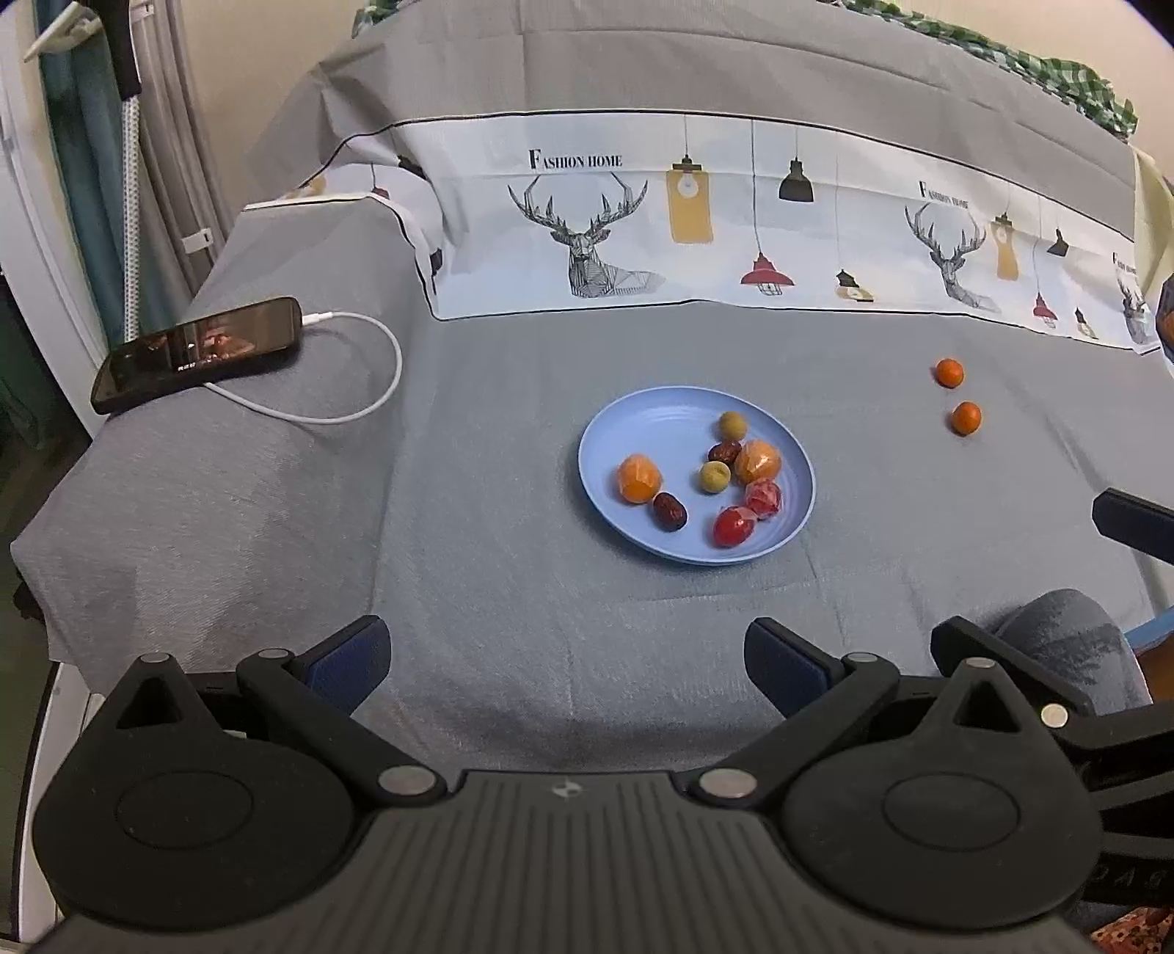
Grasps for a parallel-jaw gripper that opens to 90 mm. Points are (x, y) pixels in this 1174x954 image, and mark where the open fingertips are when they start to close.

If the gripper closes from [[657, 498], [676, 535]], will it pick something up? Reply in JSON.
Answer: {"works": false, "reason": "blocked"}

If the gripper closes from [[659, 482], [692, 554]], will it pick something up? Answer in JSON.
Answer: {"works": false, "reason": "blocked"}

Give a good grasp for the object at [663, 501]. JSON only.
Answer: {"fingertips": [[652, 530], [690, 513]]}

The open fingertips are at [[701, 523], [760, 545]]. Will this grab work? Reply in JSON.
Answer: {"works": true}

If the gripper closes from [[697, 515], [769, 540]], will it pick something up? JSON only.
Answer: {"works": true}

